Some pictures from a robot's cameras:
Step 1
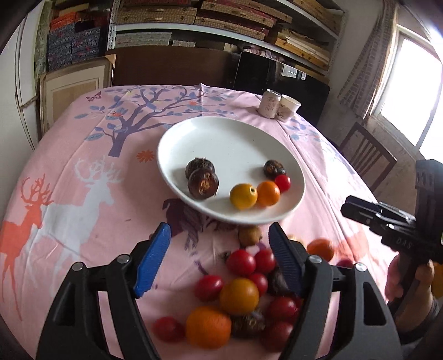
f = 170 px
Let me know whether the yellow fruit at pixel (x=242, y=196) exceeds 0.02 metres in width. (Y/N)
Y

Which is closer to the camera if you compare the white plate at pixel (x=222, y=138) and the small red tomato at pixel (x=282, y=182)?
small red tomato

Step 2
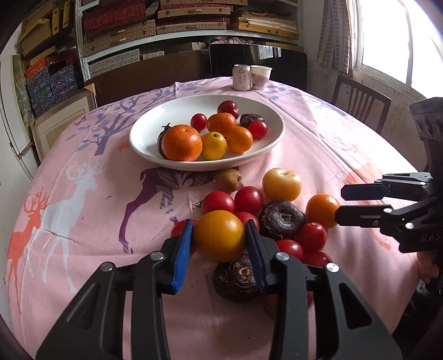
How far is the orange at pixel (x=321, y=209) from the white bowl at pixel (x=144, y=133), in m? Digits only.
0.283

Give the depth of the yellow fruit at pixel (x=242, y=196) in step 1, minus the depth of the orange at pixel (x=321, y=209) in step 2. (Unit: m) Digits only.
0.077

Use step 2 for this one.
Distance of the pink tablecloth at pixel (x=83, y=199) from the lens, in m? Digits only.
0.187

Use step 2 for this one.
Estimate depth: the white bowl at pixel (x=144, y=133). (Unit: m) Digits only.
0.268

